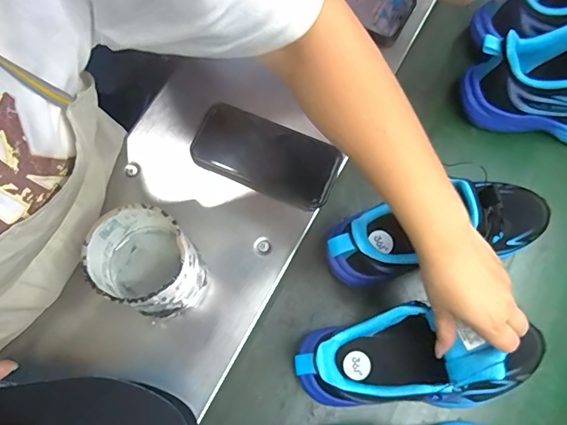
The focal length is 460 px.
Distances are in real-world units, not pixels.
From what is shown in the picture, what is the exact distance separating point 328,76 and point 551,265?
1.292 feet

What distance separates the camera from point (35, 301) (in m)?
0.415

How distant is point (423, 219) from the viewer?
1.079 feet

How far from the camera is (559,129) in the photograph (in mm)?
540

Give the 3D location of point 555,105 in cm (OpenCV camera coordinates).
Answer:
(30.0, -11.8, 50.3)

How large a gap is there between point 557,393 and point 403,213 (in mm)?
309

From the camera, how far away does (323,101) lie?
31.1 centimetres

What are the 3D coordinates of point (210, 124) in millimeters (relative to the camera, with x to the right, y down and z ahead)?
(-84, -101, 521)

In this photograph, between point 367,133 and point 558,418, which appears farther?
point 558,418

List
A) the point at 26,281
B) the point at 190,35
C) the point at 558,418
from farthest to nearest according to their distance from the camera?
the point at 558,418
the point at 26,281
the point at 190,35

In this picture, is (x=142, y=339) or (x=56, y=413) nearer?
(x=56, y=413)

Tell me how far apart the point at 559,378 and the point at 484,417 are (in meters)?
0.089

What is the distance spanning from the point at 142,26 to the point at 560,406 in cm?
52.7

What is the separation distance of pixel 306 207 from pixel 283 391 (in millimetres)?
195

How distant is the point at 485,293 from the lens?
342 millimetres

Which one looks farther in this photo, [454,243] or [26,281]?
[26,281]

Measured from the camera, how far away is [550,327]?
0.498 metres

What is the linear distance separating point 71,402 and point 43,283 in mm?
114

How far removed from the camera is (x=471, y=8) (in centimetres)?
56.9

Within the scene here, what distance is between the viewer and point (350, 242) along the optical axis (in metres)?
0.414

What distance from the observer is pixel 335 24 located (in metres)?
0.287

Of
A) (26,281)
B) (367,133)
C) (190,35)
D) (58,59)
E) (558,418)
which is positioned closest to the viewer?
(58,59)

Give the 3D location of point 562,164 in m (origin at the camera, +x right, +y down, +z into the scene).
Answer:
(0.338, -0.058, 0.552)
